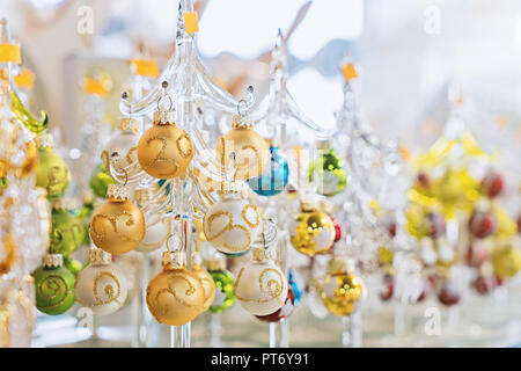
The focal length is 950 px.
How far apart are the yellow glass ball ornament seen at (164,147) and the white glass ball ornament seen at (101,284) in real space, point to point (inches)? About 3.8 inches.
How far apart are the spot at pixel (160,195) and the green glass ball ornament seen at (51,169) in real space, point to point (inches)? About 3.2 inches.
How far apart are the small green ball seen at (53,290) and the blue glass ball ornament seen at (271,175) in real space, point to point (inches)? About 6.1 inches.
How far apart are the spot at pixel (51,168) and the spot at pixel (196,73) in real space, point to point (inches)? About 4.8 inches.
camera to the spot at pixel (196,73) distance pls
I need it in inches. About 23.1 inches.
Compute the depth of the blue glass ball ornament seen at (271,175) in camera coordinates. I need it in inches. About 22.9 inches.
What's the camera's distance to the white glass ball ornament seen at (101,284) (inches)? About 22.2 inches.
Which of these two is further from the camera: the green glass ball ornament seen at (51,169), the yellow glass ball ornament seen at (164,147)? The green glass ball ornament.
